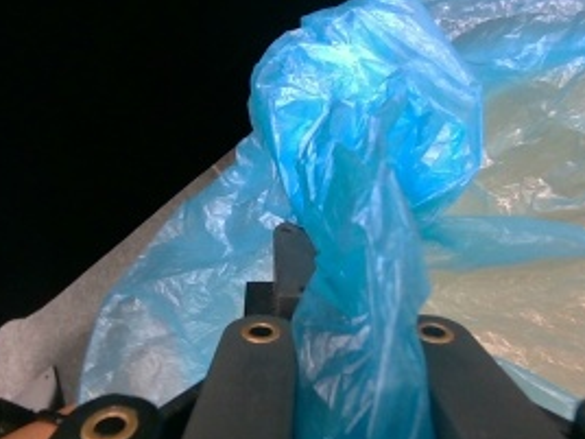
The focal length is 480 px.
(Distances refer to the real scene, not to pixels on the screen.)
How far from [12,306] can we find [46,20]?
34.46 inches

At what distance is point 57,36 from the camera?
1038mm

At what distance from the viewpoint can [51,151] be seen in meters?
1.177

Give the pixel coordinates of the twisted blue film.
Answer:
(361, 182)

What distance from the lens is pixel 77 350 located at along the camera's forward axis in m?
1.402

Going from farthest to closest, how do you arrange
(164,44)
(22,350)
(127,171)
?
(22,350) > (127,171) > (164,44)

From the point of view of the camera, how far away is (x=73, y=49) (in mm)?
1068

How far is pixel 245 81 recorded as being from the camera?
131.4 centimetres

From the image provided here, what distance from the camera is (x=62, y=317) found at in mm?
1488

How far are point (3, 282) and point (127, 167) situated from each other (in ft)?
1.668

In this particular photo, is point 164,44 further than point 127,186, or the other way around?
point 127,186

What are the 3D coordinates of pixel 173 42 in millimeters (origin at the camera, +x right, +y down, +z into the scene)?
(-294, -436, 1164)

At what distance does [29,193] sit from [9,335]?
60.8 cm

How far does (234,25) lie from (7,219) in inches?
30.98

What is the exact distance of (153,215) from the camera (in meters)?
1.459

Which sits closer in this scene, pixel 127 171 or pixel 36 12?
pixel 36 12

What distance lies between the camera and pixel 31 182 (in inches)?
47.24

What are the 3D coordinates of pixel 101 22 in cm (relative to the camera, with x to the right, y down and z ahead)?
(-43.5, -44.7, 106.4)
